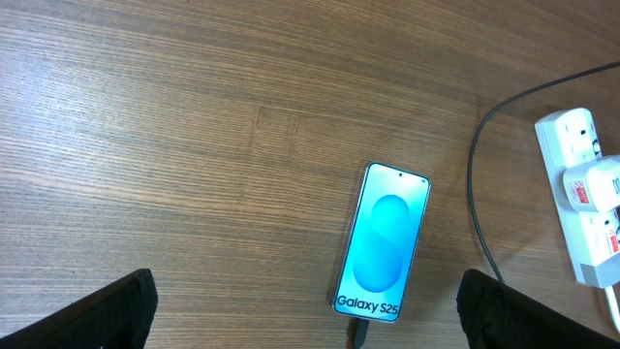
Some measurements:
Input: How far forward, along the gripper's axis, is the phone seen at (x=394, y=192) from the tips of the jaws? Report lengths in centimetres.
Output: 19.5
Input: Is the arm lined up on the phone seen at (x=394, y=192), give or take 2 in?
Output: No
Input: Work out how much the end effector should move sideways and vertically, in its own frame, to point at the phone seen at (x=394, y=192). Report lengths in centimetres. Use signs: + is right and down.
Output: (8.2, 7.6)
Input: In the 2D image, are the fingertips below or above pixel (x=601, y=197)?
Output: Below
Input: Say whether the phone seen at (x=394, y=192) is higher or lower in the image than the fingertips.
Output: Higher
